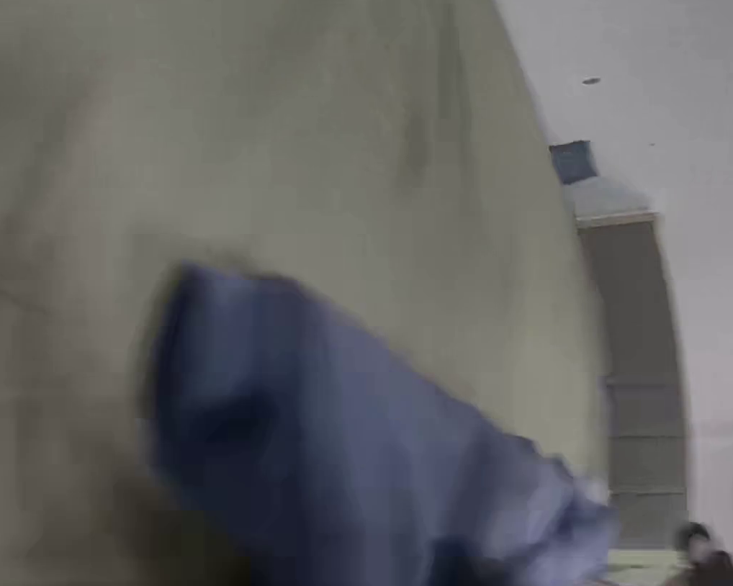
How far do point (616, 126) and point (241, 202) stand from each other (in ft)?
4.508

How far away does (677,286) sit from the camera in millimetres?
1649

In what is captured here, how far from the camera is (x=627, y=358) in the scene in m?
1.082

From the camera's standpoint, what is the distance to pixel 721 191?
1.119m

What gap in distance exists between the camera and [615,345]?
1.121 metres

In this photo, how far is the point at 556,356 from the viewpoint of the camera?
1.663 feet

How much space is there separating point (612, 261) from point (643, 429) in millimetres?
600

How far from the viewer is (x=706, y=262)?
4.731 ft

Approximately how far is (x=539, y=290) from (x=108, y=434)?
45.1cm

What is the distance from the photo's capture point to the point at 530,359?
1.186 ft

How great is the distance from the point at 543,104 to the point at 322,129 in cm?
122.2

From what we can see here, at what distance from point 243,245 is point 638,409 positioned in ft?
4.141

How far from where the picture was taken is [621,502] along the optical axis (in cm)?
88.4

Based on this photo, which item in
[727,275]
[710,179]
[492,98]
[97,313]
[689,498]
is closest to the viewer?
[97,313]

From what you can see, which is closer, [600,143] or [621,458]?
[621,458]

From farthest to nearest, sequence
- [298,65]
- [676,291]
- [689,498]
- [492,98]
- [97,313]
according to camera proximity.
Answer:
[676,291]
[689,498]
[492,98]
[298,65]
[97,313]

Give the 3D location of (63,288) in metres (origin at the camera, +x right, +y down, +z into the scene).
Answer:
(-0.055, -0.004, 0.062)

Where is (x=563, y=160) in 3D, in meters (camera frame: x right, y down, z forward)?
(0.656, -0.480, 1.263)

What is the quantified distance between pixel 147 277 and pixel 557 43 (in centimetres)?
121.3

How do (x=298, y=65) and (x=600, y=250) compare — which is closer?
(x=298, y=65)

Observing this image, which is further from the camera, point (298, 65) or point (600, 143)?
point (600, 143)

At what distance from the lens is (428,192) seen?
0.210 meters

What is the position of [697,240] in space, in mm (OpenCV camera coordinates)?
(1379, -295, 1360)
